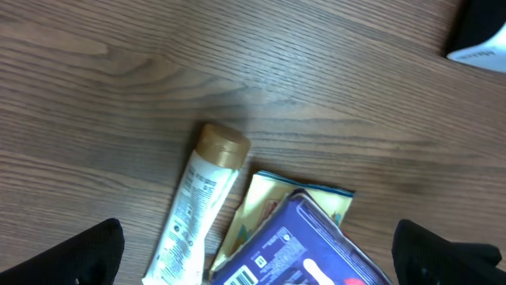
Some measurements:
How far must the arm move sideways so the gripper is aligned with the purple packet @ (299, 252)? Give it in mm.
40 mm to the right.
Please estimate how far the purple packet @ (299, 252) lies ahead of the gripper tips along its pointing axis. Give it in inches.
3.4 in.
